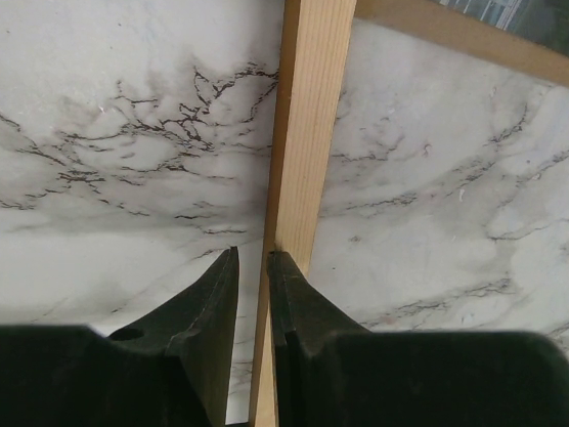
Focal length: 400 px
> How far is the spot at pixel x=498, y=298 from me, looking through this camera, in mm? Reply in plain English.
Maybe 232 millimetres.
> The spot at pixel x=332, y=80 and the spot at pixel x=498, y=298: distance, in mm? Reply in plain English.
179 millimetres
> Depth of the spot at pixel x=550, y=164 from the viewer, in mm? Reply in plain English.
Roughly 181 millimetres from the viewpoint.
> How much distance separates the camera from the spot at pixel x=405, y=27, in mm? Reply in plain English.
131 millimetres.
